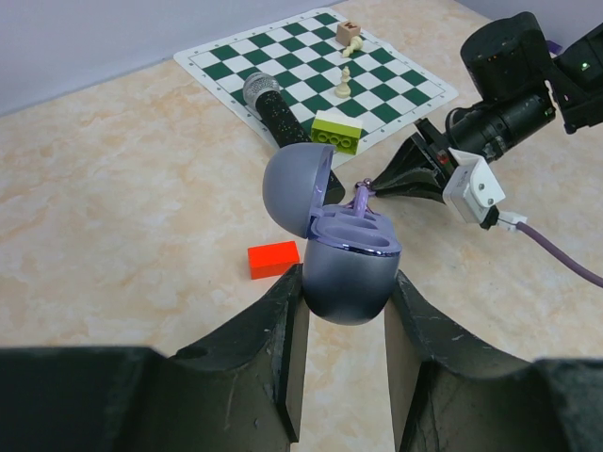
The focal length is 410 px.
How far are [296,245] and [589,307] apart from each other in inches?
13.30

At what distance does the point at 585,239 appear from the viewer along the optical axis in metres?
0.484

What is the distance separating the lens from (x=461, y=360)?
68 millimetres

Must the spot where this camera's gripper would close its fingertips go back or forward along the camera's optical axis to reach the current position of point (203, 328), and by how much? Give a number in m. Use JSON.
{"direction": "forward", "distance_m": 0.250}

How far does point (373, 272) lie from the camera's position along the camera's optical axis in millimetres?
106

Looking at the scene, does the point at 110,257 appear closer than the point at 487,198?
No

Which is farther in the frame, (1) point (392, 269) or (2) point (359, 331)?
(2) point (359, 331)

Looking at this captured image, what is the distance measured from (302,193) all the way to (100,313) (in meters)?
0.361

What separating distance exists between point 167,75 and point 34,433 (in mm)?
668

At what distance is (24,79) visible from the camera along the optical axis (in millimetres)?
575

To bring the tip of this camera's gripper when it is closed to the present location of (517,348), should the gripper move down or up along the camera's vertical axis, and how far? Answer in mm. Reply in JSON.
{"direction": "down", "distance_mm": 107}

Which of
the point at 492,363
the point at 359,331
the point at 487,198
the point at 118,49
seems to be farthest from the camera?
the point at 118,49

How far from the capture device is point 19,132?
541 mm

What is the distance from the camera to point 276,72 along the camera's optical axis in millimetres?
652

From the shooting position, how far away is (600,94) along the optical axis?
1.107 ft

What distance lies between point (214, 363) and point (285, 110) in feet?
1.645

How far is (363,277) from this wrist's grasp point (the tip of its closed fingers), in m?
0.043

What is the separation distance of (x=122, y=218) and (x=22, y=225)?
0.324 feet

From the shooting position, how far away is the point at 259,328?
0.090m

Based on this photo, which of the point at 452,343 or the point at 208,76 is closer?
the point at 452,343

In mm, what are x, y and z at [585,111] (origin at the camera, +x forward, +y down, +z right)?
(352, -107, 265)

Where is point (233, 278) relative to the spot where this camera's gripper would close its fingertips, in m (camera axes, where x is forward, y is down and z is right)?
(0.283, 0.035, -0.085)

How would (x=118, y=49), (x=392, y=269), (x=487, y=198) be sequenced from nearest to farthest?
(x=392, y=269)
(x=487, y=198)
(x=118, y=49)

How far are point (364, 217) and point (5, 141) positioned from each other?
569 mm

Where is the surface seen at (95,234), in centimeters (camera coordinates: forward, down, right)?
(45.6, 0.9, -21.7)

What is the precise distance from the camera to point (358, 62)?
685 millimetres

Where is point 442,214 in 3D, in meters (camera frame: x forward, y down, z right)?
(0.498, -0.015, 0.178)
